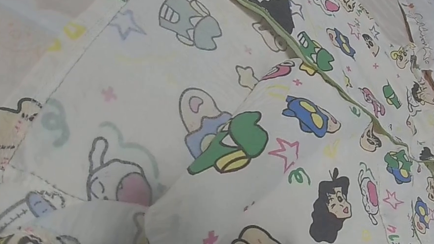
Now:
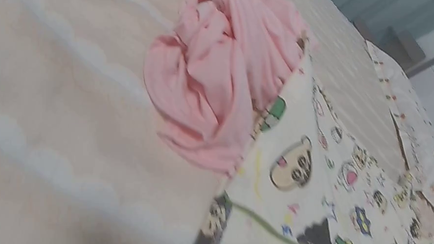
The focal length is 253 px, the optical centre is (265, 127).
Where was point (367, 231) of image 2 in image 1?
[350, 54]
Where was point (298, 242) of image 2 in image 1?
[249, 2]
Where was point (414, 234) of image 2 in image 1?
[416, 97]
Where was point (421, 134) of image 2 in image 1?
[430, 21]
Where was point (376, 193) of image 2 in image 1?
[366, 36]
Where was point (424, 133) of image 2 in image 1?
[433, 20]
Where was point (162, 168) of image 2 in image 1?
out of view
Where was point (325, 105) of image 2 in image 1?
out of view
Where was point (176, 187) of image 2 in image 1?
out of view
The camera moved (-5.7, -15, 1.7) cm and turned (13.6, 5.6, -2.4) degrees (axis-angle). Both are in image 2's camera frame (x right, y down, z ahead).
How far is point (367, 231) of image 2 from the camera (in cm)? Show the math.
In image 1: (350, 54)
Lens distortion: too large to triangulate
Estimated depth ~ 30.3 cm
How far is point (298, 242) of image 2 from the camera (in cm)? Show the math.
In image 1: (249, 2)
Lens distortion: too large to triangulate
Estimated depth ~ 19.6 cm
